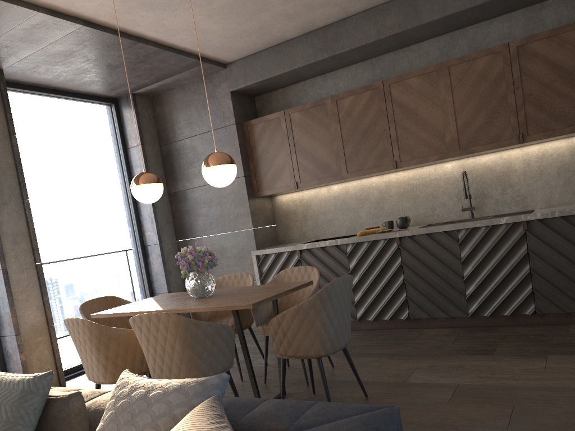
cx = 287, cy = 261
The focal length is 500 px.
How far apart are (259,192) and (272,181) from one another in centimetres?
21

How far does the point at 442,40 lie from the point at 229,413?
14.6 ft

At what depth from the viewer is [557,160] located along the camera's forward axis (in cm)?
447

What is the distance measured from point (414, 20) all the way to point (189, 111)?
2.74 metres

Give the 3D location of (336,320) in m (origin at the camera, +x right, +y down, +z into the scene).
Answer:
(0.29, 0.35, 2.93)

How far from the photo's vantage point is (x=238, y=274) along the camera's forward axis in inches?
174

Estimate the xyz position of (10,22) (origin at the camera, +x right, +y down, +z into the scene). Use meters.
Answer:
(-2.06, -1.78, 3.70)

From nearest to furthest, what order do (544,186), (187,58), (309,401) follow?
(309,401), (544,186), (187,58)

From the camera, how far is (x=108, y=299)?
4.28 m

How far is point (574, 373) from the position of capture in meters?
3.07

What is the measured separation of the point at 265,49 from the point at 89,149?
7.45 feet

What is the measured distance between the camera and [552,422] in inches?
98.0

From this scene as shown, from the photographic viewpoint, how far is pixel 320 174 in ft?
17.4

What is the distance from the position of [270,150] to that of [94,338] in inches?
127

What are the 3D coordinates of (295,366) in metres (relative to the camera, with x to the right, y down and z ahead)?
(0.06, 0.89, 4.18)

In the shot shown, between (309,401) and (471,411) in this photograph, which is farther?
(471,411)

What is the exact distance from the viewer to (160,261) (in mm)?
6016

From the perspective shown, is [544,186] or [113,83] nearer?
[544,186]

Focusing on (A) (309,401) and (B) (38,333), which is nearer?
(A) (309,401)

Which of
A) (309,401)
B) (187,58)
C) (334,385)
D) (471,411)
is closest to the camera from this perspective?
(309,401)

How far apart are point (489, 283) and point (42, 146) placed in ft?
15.1

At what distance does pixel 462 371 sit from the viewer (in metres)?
3.42

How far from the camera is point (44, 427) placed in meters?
1.93
